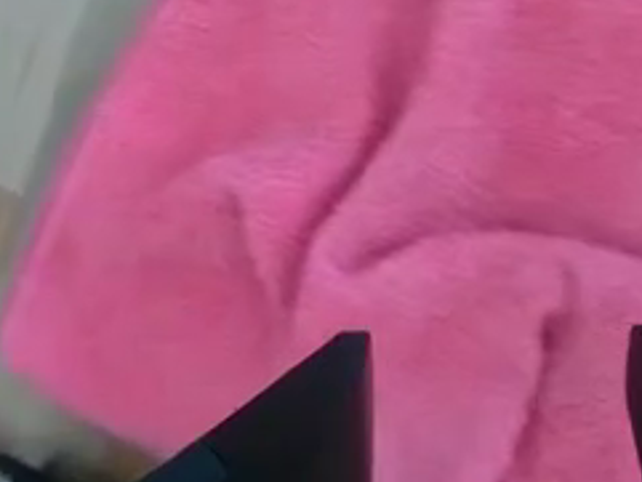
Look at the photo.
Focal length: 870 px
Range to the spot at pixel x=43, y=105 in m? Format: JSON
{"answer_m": 0.307}

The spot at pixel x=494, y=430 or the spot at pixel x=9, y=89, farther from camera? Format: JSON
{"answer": "spot at pixel x=9, y=89"}

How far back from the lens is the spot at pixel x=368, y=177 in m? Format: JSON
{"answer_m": 0.254}

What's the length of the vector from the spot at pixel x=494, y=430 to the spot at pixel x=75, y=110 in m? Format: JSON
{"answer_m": 0.175}

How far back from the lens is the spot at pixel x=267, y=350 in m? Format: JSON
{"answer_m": 0.285}

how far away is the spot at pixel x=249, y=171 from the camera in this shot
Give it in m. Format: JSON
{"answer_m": 0.264}

